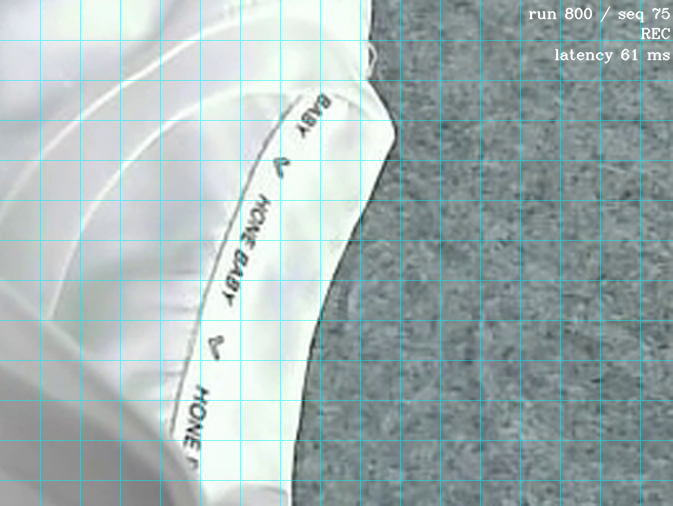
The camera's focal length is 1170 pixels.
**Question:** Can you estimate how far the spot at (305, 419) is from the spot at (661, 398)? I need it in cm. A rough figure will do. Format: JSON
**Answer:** {"result_cm": 8}

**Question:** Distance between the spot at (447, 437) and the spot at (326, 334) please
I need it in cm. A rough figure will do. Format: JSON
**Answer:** {"result_cm": 4}

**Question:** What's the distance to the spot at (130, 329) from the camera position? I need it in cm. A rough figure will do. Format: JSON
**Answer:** {"result_cm": 21}

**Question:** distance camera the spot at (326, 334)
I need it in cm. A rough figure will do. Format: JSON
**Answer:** {"result_cm": 26}

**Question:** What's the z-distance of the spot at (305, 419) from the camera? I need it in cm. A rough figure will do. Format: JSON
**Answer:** {"result_cm": 25}

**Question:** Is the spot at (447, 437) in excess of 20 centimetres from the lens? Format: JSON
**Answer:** {"result": true}

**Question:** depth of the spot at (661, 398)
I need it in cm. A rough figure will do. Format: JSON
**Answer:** {"result_cm": 27}

